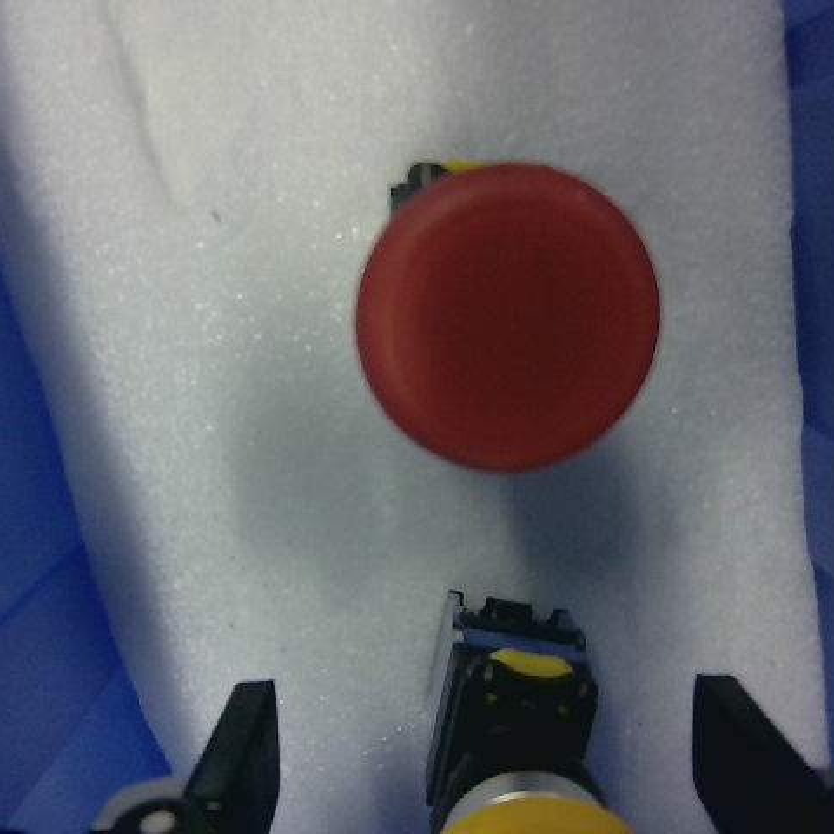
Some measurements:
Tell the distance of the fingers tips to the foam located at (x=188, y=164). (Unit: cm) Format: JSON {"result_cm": 12.5}
